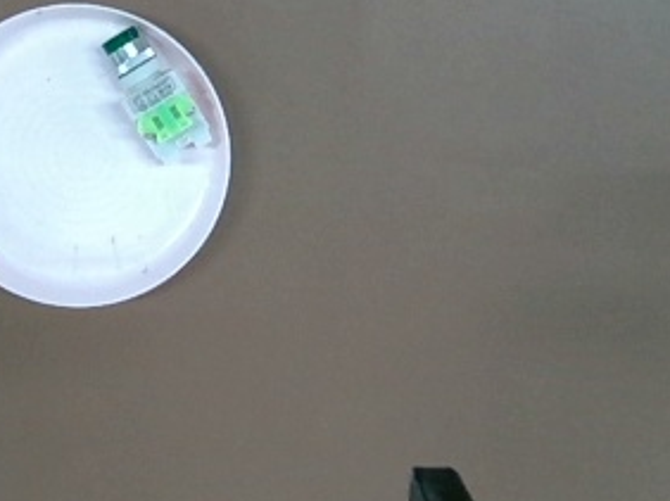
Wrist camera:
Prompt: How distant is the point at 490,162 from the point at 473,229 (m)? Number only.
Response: 0.04

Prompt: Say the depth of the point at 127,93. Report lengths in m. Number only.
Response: 0.52

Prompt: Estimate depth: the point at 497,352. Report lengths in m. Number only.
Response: 0.63

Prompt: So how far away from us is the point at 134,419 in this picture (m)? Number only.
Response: 0.60

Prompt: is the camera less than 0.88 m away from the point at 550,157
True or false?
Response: True

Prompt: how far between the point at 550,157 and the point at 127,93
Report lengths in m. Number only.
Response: 0.27

